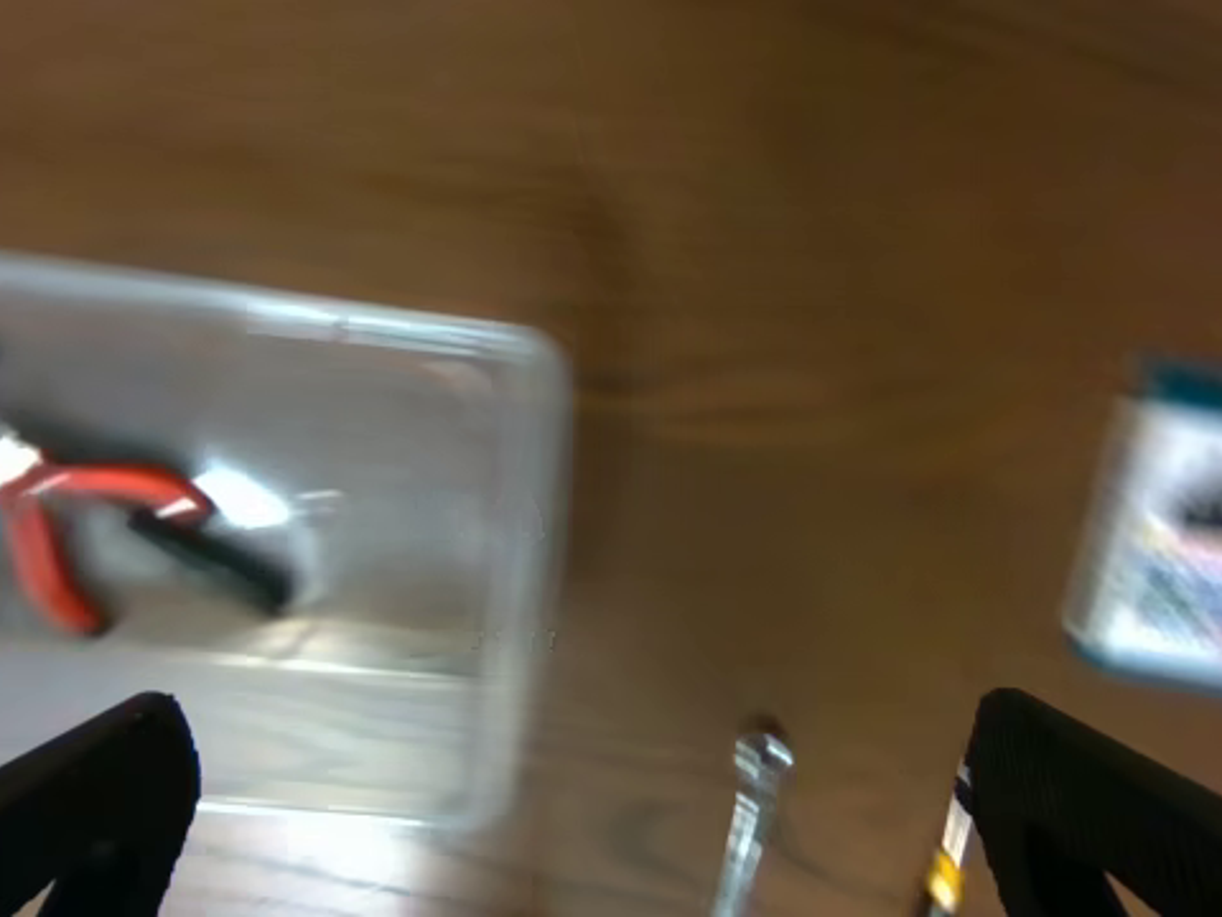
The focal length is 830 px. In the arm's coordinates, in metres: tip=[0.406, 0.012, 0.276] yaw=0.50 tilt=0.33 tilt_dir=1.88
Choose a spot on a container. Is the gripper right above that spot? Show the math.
Container: pixel (520, 587)
Spot straight below the gripper: (526, 465)
Gap right in the picture ~ -0.002 m
Gap up in the picture ~ -0.058 m
Picture right, in the arm's axes = (cos(yaw), sin(yaw)) = (cos(0.50), sin(0.50)) = (0.878, 0.479)
Picture up, in the arm's axes = (-sin(yaw), cos(yaw)) = (-0.479, 0.878)
Move = gap right * picture right + gap up * picture up = -0.002 * (0.878, 0.479) + (-0.058) * (-0.479, 0.878) = (0.026, -0.052) m
New position = tip + move = (0.406, 0.012) + (0.026, -0.052) = (0.432, -0.040) m
Length of the move = sqrt(0.026**2 + (-0.052)**2) = 0.058 m
Lined up (within 0.02 m)? 0.058 >= 0.02, so no
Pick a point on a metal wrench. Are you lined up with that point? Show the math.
Metal wrench: pixel (747, 816)
Spot straight below the gripper: (526, 465)
Gap right in the picture ~ 0.111 m
Gap up in the picture ~ -0.176 m
Picture right, in the arm's axes = (cos(yaw), sin(yaw)) = (cos(0.50), sin(0.50)) = (0.878, 0.479)
Picture up, in the arm's axes = (-sin(yaw), cos(yaw)) = (-0.479, 0.878)
Move = gap right * picture right + gap up * picture up = 0.111 * (0.878, 0.479) + (-0.176) * (-0.479, 0.878) = (0.182, -0.101) m
New position = tip + move = (0.406, 0.012) + (0.182, -0.101) = (0.588, -0.089) m
Length of the move = sqrt(0.182**2 + (-0.101)**2) = 0.208 m
Lined up (within 0.02 m)? 0.208 >= 0.02, so no
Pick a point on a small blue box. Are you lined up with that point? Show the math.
Small blue box: pixel (1190, 533)
Spot straight below the gripper: (526, 465)
Gap right in the picture ~ 0.307 m
Gap up in the picture ~ -0.028 m
Picture right, in the arm's axes = (cos(yaw), sin(yaw)) = (cos(0.50), sin(0.50)) = (0.878, 0.479)
Picture up, in the arm's axes = (-sin(yaw), cos(yaw)) = (-0.479, 0.878)
Move = gap right * picture right + gap up * picture up = 0.307 * (0.878, 0.479) + (-0.028) * (-0.479, 0.878) = (0.283, 0.122) m
New position = tip + move = (0.406, 0.012) + (0.283, 0.122) = (0.689, 0.134) m
Length of the move = sqrt(0.283**2 + 0.122**2) = 0.308 m
Lined up (within 0.02 m)? 0.308 >= 0.02, so no
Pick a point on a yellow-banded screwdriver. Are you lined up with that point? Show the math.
Yellow-banded screwdriver: pixel (943, 864)
Spot straight below the gripper: (526, 465)
Gap right in the picture ~ 0.215 m
Gap up in the picture ~ -0.205 m
Picture right, in the arm's axes = (cos(yaw), sin(yaw)) = (cos(0.50), sin(0.50)) = (0.878, 0.479)
Picture up, in the arm's axes = (-sin(yaw), cos(yaw)) = (-0.479, 0.878)
Move = gap right * picture right + gap up * picture up = 0.215 * (0.878, 0.479) + (-0.205) * (-0.479, 0.878) = (0.287, -0.077) m
New position = tip + move = (0.406, 0.012) + (0.287, -0.077) = (0.693, -0.065) m
Length of the move = sqrt(0.287**2 + (-0.077)**2) = 0.297 m
Lined up (within 0.02 m)? 0.297 >= 0.02, so no
